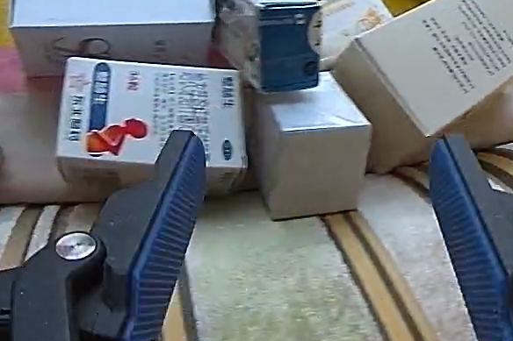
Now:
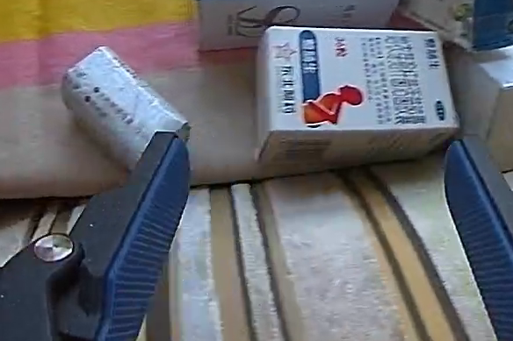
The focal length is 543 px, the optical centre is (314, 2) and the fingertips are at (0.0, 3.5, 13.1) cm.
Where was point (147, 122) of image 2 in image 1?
out of view
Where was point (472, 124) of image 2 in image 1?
[266, 165]
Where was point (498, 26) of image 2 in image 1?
[291, 68]
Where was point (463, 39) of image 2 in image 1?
[254, 79]
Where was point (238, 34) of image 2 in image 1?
[56, 62]
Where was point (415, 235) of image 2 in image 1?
[188, 273]
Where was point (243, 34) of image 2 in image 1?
[60, 63]
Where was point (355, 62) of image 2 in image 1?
[145, 96]
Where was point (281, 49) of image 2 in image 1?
[76, 79]
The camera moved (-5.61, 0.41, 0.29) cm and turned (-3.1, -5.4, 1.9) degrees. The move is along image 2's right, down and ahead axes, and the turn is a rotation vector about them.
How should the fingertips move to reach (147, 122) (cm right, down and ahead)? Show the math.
Match in image 1: out of view, so can't triangulate
Depth ~ 17.7 cm
Right of the camera ~ -5.7 cm
Down from the camera ~ 4.1 cm
From the fingertips = (right, down, depth) - fingertips = (-5.7, 4.1, 17.7) - (0.0, 3.5, 13.1) = (-5.7, 0.6, 4.6) cm
Would the fingertips close on that exact spot? no
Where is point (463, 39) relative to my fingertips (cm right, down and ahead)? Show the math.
Match in image 1: (254, 79)
Lens distortion: small
Corrected for the turn = (254, 79) rotated by (3.1, 5.4, -1.9) degrees = (308, 50)
Shift in x = 308 - 463 = -155 px
Pixels from centre = 308 - 314 = -6 px
Depth = (focal length * move right - pixels from centre * move ahead) / shift = (543 * (-5.61) - (-6) * 0.29) / (-155) = (-3046.23 - (-1.74)) / (-155) = -3044.49 / (-155) = 19.6 cm
Right of the camera ~ 5.6 cm
Down from the camera ~ 1.4 cm
From the fingertips = (right, down, depth) - fingertips = (5.6, 1.4, 19.6) - (0.0, 3.5, 13.1) = (5.6, -2.1, 6.5) cm
Would the fingertips close on that exact spot? no
